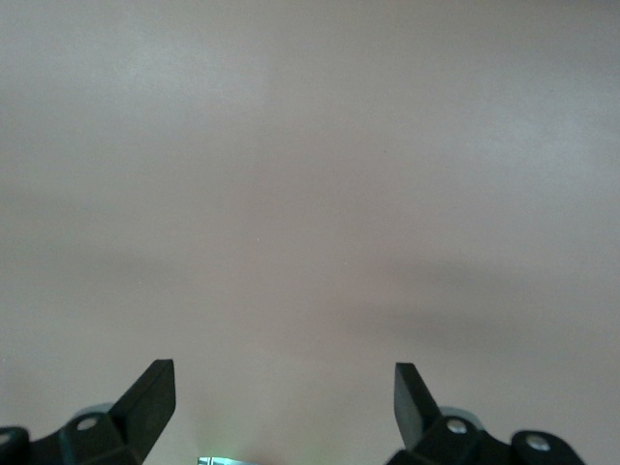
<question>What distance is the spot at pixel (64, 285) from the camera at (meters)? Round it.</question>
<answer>0.58 meters</answer>
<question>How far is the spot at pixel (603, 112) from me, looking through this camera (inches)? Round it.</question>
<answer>20 inches</answer>
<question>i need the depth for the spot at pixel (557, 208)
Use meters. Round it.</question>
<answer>0.54 meters</answer>
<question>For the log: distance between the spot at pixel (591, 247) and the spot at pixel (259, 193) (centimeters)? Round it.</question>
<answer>49 centimeters</answer>
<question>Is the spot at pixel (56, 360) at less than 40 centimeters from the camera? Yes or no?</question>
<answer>No</answer>
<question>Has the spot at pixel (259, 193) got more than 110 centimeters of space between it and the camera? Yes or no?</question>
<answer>No</answer>
